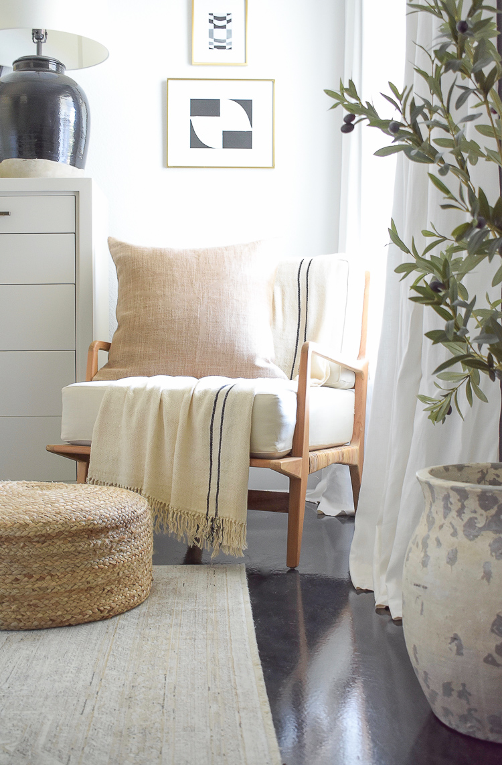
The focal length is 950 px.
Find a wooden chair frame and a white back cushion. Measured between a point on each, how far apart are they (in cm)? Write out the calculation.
Wooden chair frame: at (300, 440), depth ≈ 235.8 cm
White back cushion: at (316, 314), depth ≈ 286.8 cm
Gap in the image plane ≈ 35.6 cm
Depth gap = 286.8 - 235.8 = 51.0 cm
Total distance = sqrt(gap in the image plane^2 + depth gap^2) = sqrt(35.6^2 + 51.0^2) = 62.2 cm
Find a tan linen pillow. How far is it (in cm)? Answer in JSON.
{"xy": [193, 311], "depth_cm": 275.9}
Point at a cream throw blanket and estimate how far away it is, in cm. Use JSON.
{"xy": [181, 453], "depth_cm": 235.5}
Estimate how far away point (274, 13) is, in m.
3.30
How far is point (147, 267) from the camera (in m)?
2.84
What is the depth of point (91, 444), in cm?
251.6
